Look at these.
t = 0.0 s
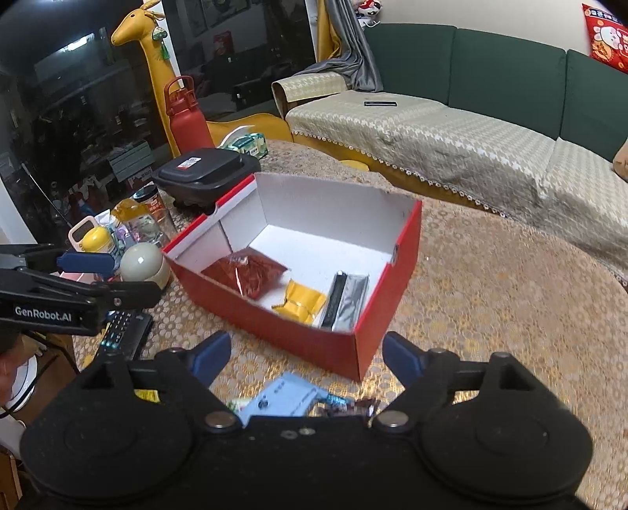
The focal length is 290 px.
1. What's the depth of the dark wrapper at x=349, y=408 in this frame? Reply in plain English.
It's roughly 9.7 in from the lens.
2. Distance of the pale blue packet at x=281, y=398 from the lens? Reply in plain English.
That's 10.7 in.
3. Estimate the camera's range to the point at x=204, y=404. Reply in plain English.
2.4 in from the camera.
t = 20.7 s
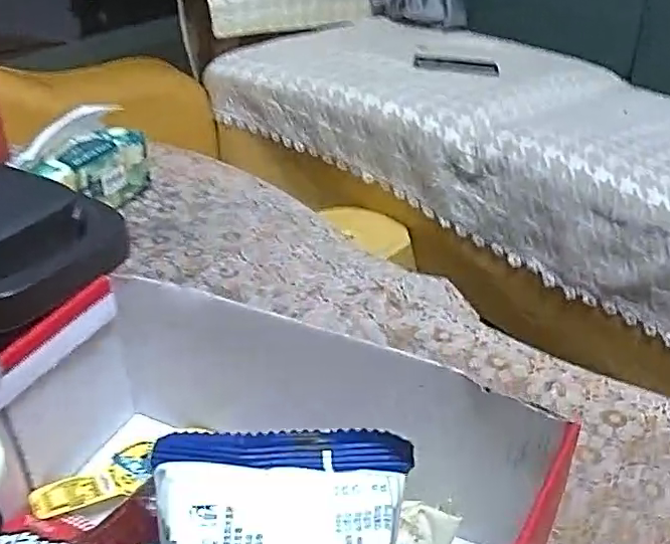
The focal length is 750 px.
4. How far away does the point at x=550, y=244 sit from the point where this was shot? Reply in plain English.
About 42.2 in.
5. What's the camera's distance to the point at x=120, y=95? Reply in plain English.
It's roughly 54.7 in from the lens.
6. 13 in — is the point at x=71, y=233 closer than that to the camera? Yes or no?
no
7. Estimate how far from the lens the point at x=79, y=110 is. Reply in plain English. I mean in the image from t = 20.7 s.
27.9 in, roughly.
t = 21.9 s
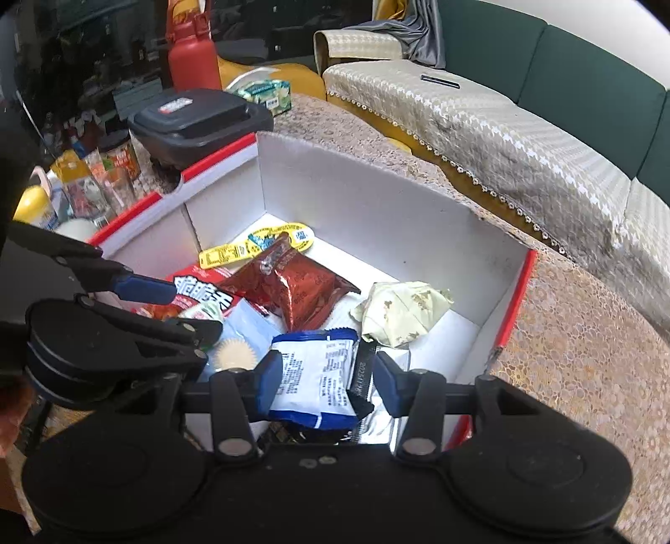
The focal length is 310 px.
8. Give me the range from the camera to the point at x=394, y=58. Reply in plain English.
Somewhere near 49.7 in.
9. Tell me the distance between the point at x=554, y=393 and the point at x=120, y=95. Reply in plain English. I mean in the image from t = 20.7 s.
~44.6 in
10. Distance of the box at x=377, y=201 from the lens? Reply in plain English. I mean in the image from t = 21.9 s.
Somewhere near 10.1 in.
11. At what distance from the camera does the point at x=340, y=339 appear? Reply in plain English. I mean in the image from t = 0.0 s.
It's roughly 9.3 in from the lens.
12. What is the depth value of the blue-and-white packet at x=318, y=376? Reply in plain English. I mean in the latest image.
I'd say 7.5 in.
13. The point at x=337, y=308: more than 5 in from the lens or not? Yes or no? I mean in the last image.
yes
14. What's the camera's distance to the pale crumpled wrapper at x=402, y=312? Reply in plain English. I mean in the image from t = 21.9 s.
Looks like 9.1 in.
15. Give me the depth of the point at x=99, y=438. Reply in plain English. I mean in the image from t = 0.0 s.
About 1.6 in from the camera.
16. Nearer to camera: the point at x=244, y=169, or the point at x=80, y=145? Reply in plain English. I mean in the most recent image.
Going with the point at x=244, y=169.
